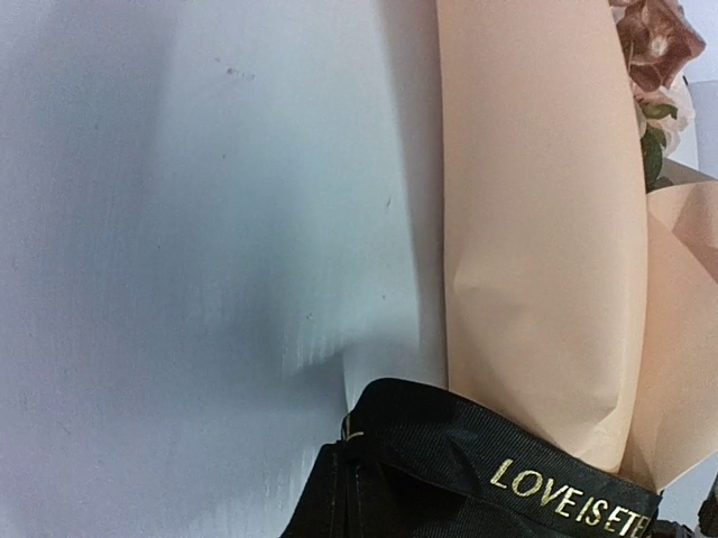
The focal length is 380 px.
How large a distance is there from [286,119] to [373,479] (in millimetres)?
88

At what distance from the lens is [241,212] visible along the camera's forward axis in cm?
8.9

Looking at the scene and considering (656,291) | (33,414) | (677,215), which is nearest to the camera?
(33,414)

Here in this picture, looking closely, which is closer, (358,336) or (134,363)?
(134,363)

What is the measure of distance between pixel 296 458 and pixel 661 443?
12.2 centimetres

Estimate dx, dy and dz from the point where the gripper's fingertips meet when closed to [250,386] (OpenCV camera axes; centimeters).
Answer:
(-2.6, -2.0, -0.1)

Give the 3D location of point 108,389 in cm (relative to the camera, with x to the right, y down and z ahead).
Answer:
(-5.6, 3.0, 7.4)

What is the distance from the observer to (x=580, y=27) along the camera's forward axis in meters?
0.067

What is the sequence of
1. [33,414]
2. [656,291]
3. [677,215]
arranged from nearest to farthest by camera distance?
[33,414] → [656,291] → [677,215]

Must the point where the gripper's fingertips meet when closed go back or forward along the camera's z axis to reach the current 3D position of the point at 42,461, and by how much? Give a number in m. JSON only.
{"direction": "back", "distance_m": 0.030}

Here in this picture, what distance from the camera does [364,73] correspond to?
10.4 cm

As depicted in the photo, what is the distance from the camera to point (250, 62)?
3.41 inches

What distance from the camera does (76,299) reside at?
0.070 m

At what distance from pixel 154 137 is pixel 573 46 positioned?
100 millimetres

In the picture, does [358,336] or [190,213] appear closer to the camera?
[190,213]

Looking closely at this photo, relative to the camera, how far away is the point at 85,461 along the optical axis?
0.229 ft

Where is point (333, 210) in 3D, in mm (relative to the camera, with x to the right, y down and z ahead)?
(-4, -14, 102)

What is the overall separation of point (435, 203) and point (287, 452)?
8.9 centimetres

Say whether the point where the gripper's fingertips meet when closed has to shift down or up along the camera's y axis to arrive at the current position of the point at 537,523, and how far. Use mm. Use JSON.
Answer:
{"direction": "down", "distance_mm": 32}

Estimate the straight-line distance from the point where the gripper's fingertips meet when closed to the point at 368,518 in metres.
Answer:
0.035

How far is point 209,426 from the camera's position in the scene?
0.087 metres

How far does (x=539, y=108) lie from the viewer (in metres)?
0.077

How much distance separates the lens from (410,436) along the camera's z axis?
92 millimetres

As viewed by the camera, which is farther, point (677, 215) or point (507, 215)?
point (677, 215)

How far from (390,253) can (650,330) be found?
8.4 cm

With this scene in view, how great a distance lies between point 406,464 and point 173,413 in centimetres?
6.1

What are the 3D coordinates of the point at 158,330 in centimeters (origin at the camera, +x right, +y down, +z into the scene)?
(-4.4, 1.6, 8.0)
